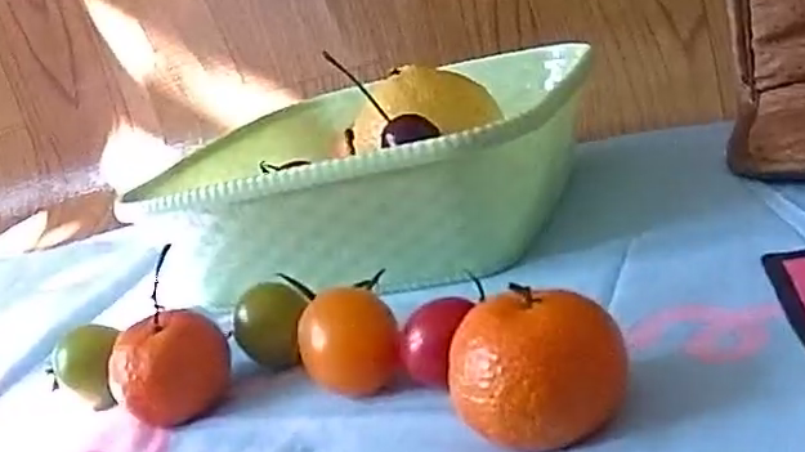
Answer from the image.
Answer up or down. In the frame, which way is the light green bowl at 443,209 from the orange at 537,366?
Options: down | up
up
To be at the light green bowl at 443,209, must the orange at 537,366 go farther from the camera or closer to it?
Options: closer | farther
farther
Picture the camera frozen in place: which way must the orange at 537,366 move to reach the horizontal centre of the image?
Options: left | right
left
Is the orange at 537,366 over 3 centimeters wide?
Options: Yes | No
Yes
